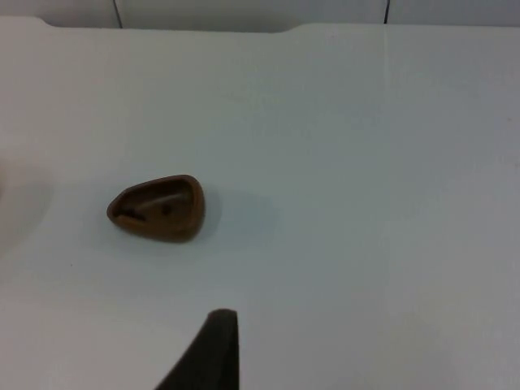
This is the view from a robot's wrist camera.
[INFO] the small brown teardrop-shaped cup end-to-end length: 3.8 in.
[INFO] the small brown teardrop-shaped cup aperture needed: 2.4 in.
